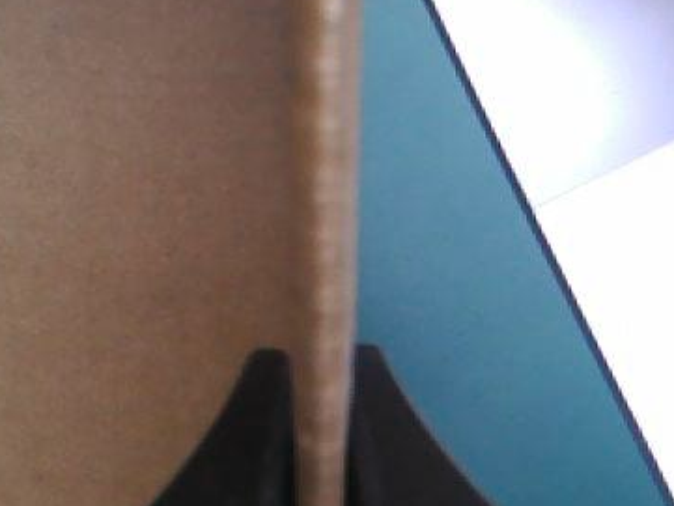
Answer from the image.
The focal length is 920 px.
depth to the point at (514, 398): 23 centimetres
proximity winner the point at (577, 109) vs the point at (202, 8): the point at (202, 8)
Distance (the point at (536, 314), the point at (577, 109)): 28 centimetres
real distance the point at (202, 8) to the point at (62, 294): 6 centimetres
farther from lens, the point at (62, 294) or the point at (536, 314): the point at (536, 314)
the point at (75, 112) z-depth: 16 centimetres
